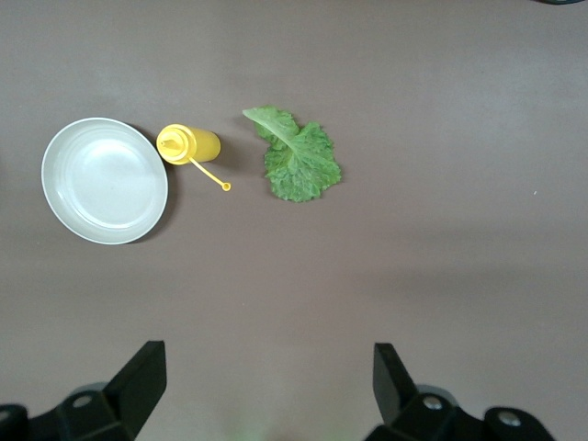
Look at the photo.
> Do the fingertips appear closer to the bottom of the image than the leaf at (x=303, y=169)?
yes
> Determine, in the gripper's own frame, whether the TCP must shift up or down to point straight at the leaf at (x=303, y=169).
up
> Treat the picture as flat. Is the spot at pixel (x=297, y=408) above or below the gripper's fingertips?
below
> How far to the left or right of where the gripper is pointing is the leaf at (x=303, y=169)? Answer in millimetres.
right: 26 millimetres
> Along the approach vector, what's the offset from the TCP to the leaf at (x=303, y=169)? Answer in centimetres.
39.5 centimetres
